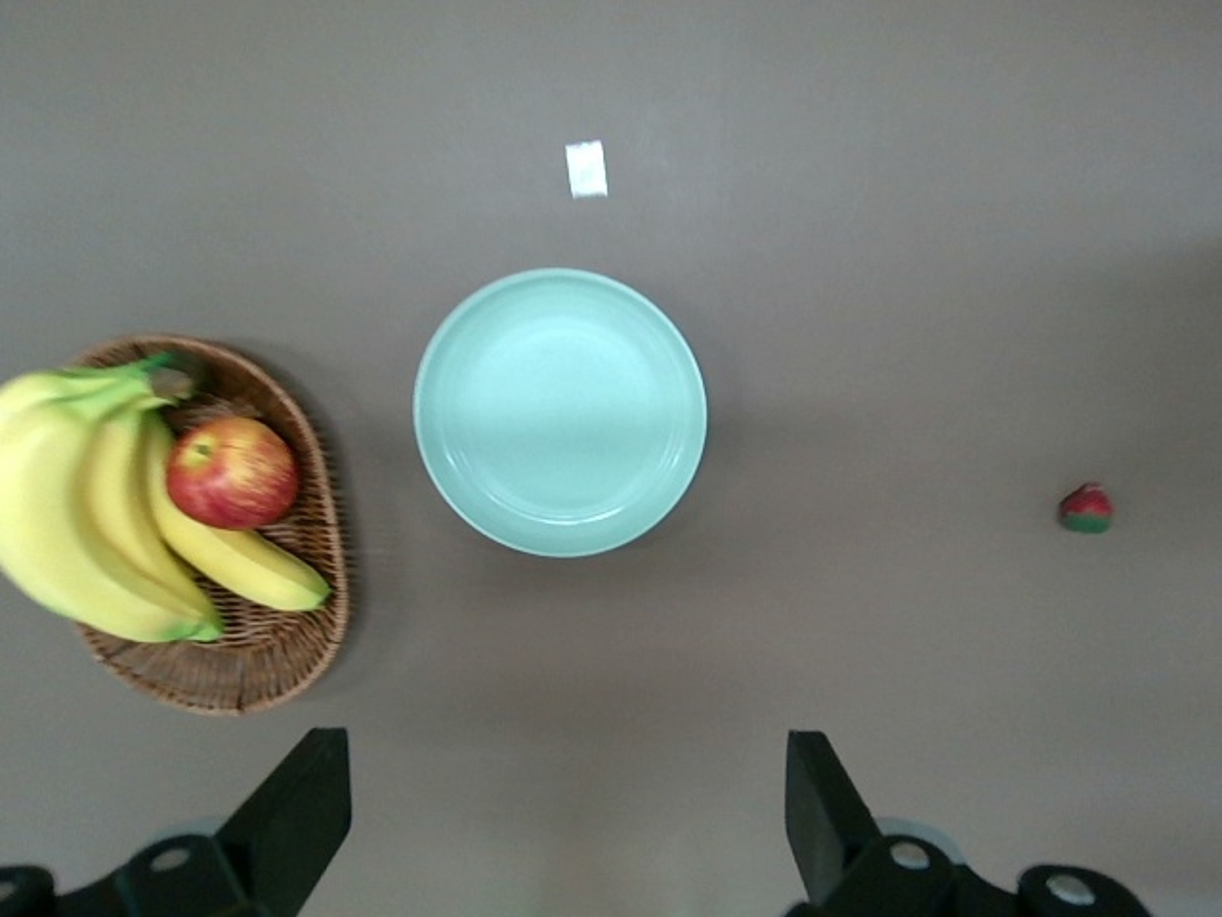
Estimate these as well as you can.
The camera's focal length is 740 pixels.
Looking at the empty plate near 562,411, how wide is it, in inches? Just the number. 7.8
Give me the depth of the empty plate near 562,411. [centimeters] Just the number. 52.3
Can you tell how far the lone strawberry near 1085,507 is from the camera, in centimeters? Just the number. 52.6
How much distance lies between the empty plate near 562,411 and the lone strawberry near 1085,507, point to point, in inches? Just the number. 15.0
